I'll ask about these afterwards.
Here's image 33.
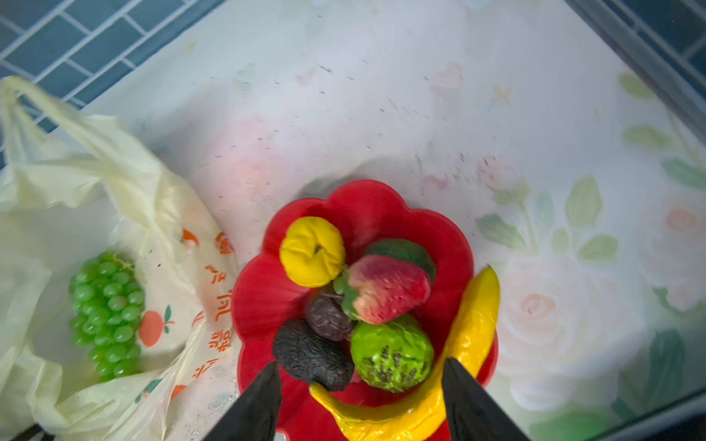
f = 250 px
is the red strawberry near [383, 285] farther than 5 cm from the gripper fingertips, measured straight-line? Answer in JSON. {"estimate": true}
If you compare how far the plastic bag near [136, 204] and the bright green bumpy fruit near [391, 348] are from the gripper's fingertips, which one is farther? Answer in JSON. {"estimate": "plastic bag"}
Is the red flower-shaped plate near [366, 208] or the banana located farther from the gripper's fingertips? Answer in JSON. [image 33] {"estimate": "red flower-shaped plate"}
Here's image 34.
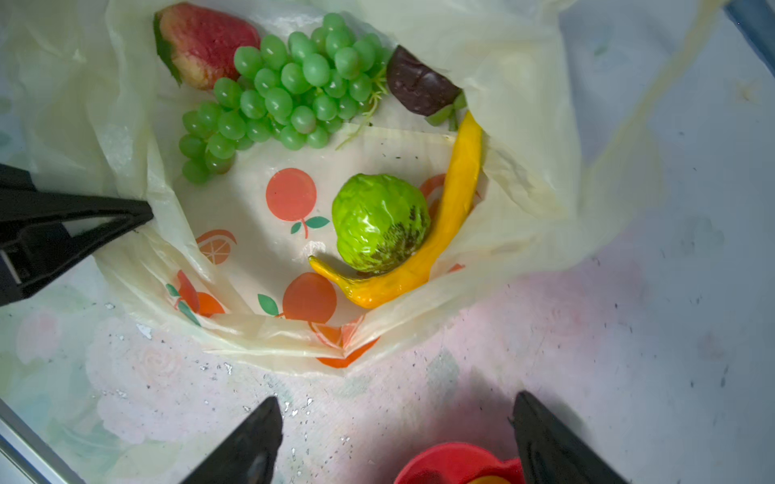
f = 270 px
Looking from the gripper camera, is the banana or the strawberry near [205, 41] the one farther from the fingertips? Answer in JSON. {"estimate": "strawberry"}
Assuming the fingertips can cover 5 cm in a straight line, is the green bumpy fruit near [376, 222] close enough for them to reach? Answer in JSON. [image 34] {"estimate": false}
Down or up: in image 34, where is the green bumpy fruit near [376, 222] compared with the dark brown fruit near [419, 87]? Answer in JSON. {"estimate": "down"}
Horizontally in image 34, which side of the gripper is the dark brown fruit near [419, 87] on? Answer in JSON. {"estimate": "right"}
